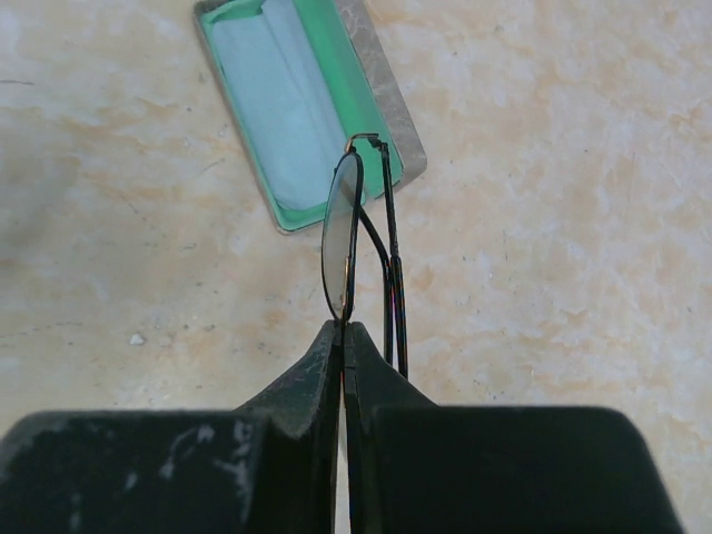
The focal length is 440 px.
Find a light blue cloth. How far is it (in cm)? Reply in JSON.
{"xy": [265, 55], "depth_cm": 29.6}
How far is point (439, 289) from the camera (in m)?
0.327
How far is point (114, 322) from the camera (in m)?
0.264
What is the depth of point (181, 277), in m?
0.277
